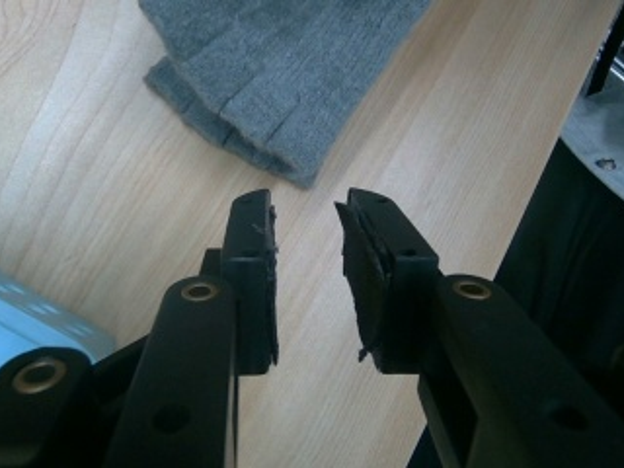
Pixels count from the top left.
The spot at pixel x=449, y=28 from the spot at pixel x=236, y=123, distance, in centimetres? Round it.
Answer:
15
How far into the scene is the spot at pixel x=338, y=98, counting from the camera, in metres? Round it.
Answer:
0.18
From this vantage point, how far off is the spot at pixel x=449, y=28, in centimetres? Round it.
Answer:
25
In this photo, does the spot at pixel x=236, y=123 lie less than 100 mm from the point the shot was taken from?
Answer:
No.
